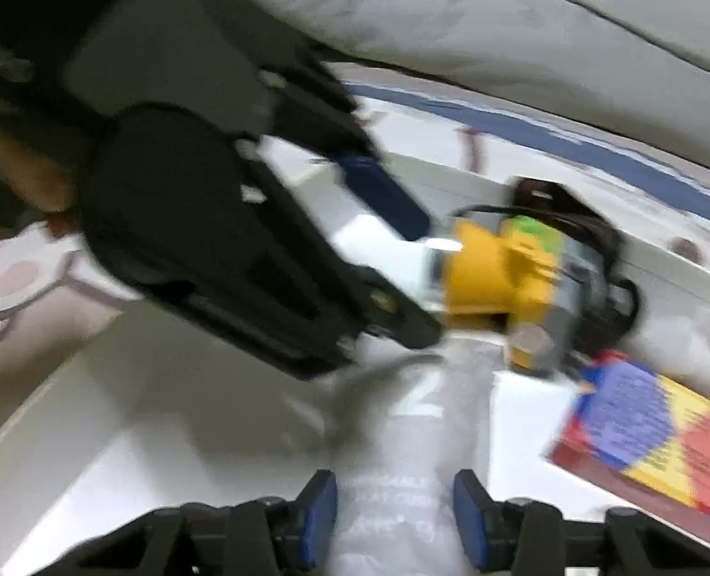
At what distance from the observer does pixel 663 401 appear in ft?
0.557

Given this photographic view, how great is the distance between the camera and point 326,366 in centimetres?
13.1

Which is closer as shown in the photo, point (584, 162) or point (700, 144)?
point (584, 162)

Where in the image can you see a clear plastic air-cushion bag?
(407, 497)

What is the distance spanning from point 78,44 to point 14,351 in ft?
0.854

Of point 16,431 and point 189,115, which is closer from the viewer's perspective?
point 189,115

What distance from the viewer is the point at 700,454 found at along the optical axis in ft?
0.490

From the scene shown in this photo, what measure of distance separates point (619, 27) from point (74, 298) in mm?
560

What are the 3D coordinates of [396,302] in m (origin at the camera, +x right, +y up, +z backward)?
(0.014, -0.005, -0.157)

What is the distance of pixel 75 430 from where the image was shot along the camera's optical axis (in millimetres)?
184

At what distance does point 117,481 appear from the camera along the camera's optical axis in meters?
0.186

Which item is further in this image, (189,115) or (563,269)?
(563,269)

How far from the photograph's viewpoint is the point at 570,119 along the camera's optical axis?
1.463 feet

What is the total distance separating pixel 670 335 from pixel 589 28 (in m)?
0.395

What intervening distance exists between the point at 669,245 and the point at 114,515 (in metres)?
0.348

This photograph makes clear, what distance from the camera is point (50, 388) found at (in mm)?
170

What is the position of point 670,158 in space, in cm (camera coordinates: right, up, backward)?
(29.7, 13.9, -37.4)

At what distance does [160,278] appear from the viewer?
0.099m
